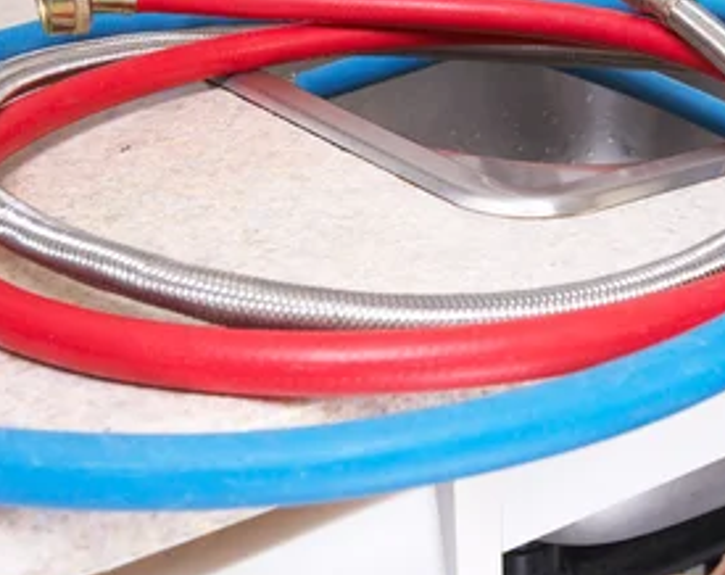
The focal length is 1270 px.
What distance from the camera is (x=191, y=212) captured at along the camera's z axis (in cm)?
51

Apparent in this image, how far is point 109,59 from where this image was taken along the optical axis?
63cm

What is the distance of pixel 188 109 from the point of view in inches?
24.9

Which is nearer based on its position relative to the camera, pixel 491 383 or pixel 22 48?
pixel 491 383

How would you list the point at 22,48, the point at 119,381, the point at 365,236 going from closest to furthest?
1. the point at 119,381
2. the point at 365,236
3. the point at 22,48

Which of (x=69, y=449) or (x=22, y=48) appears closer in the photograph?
(x=69, y=449)

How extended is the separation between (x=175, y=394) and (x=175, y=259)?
8 cm

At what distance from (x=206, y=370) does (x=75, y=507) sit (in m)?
0.06

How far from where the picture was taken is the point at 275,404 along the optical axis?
392 mm

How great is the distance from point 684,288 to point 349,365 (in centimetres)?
11

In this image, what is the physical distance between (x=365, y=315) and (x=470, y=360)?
0.13 ft

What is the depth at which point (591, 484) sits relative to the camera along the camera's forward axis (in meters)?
0.48

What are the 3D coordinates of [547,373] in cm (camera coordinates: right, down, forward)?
(6, 3, 38)

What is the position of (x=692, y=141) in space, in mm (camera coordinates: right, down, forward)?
(233, -103, 879)

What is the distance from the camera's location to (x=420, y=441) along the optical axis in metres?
0.35

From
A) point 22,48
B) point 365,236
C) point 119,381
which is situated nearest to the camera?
point 119,381

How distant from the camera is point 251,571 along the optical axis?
0.41 m

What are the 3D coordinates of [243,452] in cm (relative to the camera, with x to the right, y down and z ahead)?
(-3, 4, 34)

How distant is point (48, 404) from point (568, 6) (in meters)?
0.35

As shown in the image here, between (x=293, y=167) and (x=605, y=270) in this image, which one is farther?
(x=293, y=167)

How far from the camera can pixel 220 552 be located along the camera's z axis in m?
0.41

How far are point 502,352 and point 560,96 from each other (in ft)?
2.02

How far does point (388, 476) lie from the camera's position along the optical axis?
35cm
